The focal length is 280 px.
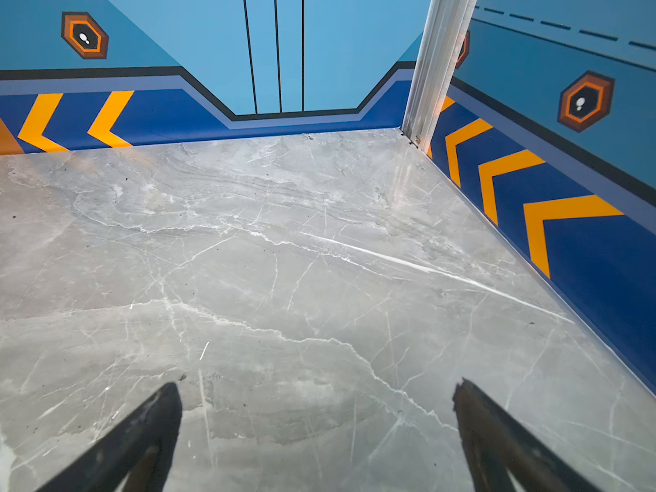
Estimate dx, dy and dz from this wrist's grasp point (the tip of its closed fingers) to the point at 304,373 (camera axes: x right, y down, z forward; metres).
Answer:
(-0.012, 0.030, 0.087)

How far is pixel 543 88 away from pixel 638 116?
0.088 meters

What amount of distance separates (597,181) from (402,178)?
17.6 centimetres

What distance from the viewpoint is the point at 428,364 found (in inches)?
7.53

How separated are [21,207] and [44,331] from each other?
0.168 m

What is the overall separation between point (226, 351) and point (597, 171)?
34.1 centimetres

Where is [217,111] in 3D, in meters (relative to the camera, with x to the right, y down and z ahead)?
(-0.165, -0.186, 0.398)

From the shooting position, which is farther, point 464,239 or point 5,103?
point 5,103

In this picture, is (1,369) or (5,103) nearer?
(1,369)

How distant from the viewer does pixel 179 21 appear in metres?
0.323

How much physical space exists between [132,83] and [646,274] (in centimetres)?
57.2

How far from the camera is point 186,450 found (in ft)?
0.495

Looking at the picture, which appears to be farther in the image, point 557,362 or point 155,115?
point 155,115

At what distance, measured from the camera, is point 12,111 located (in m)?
0.334

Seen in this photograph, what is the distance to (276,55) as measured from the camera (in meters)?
0.372

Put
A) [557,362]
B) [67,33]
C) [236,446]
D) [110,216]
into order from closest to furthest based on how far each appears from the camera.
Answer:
[236,446] < [557,362] < [110,216] < [67,33]

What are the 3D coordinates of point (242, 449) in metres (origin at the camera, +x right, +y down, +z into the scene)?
(-0.048, 0.105, 0.153)

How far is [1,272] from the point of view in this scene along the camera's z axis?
216 millimetres

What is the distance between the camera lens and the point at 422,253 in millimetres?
260

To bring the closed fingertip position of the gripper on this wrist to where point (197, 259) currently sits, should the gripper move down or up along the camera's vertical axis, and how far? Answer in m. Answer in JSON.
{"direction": "up", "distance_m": 0.037}

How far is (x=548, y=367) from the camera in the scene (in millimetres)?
194

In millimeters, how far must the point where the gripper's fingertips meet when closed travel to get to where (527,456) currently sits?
58

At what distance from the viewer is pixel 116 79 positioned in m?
0.341

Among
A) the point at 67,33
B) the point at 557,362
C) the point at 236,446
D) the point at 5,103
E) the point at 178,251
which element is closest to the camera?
the point at 236,446

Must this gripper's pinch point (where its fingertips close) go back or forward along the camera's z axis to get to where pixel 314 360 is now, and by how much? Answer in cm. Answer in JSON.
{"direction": "forward", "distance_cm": 9.3}

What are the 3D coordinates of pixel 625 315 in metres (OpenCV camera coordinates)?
(0.257, 0.056, 0.249)

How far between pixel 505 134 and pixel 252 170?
309 mm
